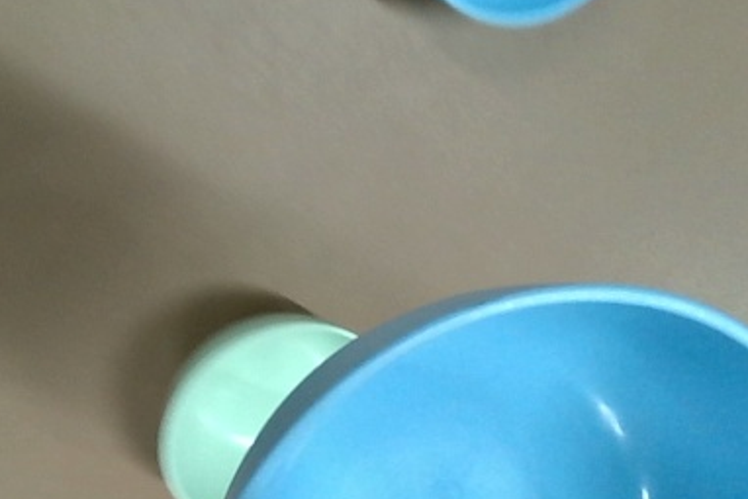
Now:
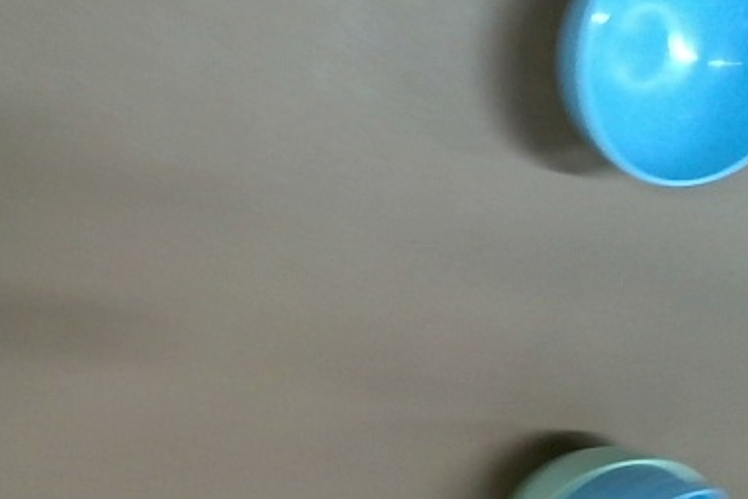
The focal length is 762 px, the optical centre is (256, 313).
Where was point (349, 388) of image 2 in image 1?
[41, 141]
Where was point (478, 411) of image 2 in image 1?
[188, 234]
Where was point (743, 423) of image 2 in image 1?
hidden
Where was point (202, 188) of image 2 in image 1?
out of view
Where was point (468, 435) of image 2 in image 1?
[170, 258]
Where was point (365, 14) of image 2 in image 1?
out of view
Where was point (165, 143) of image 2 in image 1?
out of view
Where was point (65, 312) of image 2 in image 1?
out of view
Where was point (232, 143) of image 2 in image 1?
out of view
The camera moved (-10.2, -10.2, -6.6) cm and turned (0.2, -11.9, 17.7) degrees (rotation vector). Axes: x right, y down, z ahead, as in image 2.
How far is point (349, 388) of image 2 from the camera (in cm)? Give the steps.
Match in image 1: (41, 141)
Lens distortion: small
Corrected for the turn = (41, 141) rotated by (-0.2, 11.9, -17.7) degrees = (163, 198)
Parallax in y = 198 - 388 = -190 px
Pixels from centre = 198 - 313 = -115 px
Depth = (focal length * move down - pixels from centre * move ahead) / parallax = (762 * (-10.2) - (-115) * (-6.6)) / (-190) = (-7772.4 - 759) / (-190) = -8531.4 / (-190) = 44.9 cm
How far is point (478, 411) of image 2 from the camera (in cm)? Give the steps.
Match in image 1: (188, 234)
Lens distortion: small
Corrected for the turn = (188, 234) rotated by (-0.2, 11.9, -17.7) degrees = (324, 237)
Parallax in y = 237 - 411 = -174 px
Pixels from centre = 237 - 313 = -76 px
Depth = (focal length * move down - pixels from centre * move ahead) / parallax = (762 * (-10.2) - (-76) * (-6.6)) / (-174) = (-7772.4 - 501.6) / (-174) = -8274 / (-174) = 47.6 cm
